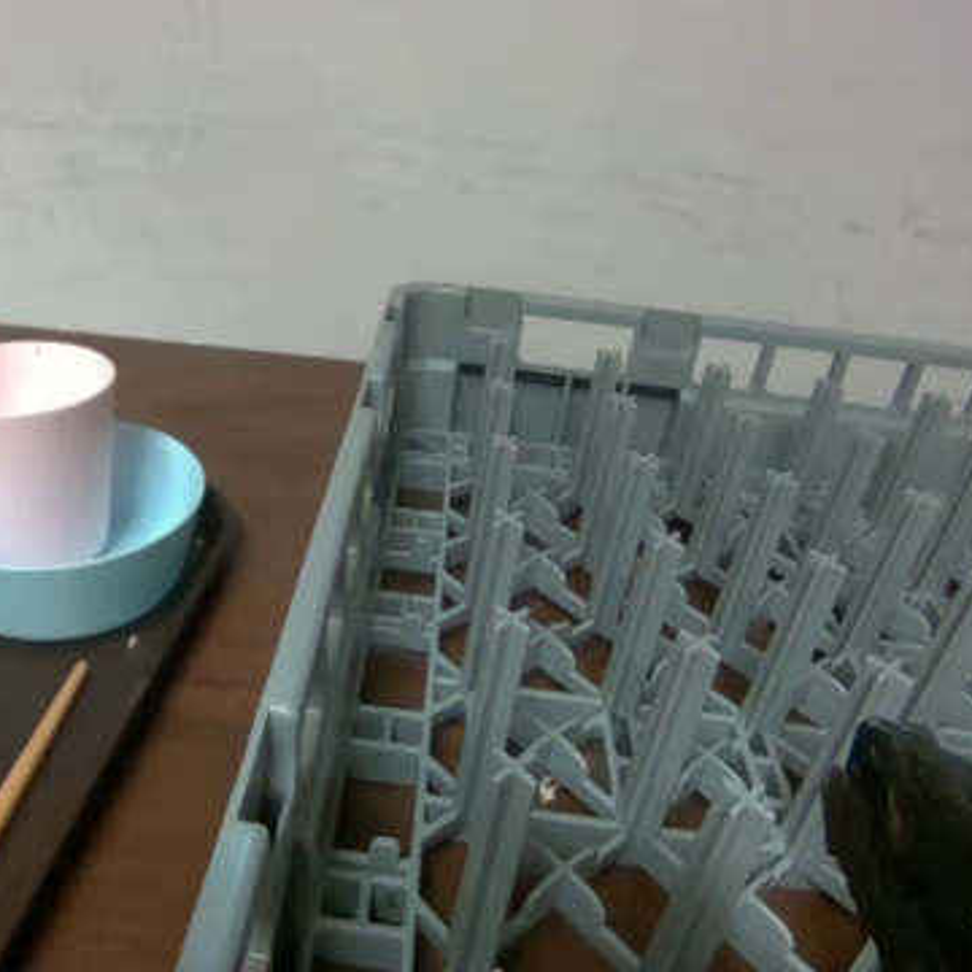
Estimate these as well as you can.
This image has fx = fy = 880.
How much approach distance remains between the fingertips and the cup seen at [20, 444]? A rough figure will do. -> In the gripper's forward direction, the gap from the tips to the cup seen at [20, 444] measures 0.22 m.
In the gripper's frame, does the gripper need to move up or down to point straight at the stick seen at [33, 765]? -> To aim directly at the stick seen at [33, 765], the end effector must shift, in its own frame, down.
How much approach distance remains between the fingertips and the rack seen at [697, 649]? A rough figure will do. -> In the gripper's forward direction, the gap from the tips to the rack seen at [697, 649] measures 0.13 m.
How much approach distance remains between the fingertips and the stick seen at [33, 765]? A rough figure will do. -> In the gripper's forward direction, the gap from the tips to the stick seen at [33, 765] measures 0.15 m.
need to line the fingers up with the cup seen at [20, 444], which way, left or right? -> The cup seen at [20, 444] is positioned to the gripper's left.
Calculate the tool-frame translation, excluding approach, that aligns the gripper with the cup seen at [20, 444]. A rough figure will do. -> To center the cup seen at [20, 444] on the tool axis, the gripper moves 0.14 m to the left and 0.05 m down.
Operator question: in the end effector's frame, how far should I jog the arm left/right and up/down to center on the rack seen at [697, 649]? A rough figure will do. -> To line the gripper up with the rack seen at [697, 649] in its own frame, it should move 0.08 m to the right and 0.07 m down.
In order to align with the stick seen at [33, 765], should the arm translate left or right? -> To grasp the stick seen at [33, 765], the jaws have to slide left.
